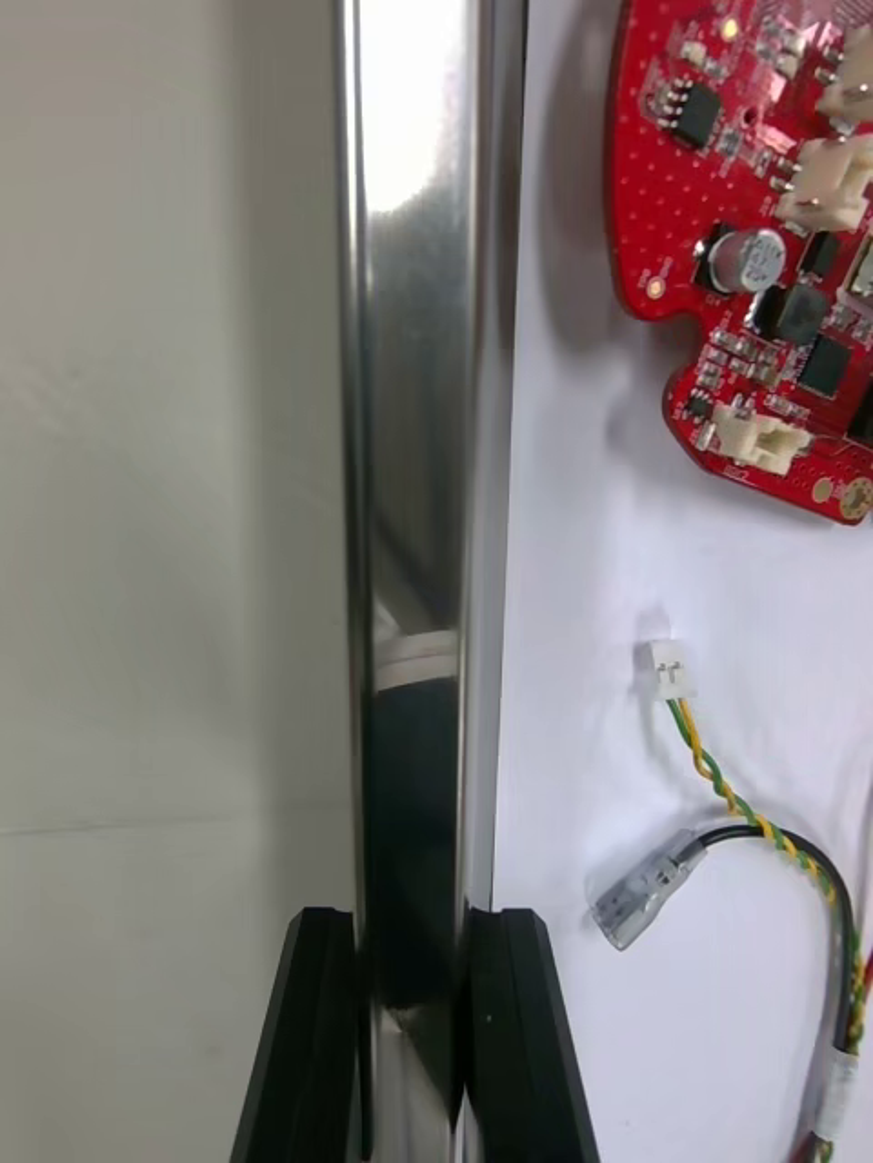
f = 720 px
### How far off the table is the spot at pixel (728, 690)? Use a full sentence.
Measured up from the table, the spot at pixel (728, 690) is at 0.0 cm.

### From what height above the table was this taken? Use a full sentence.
The lens's height over the table is 10.9 cm.

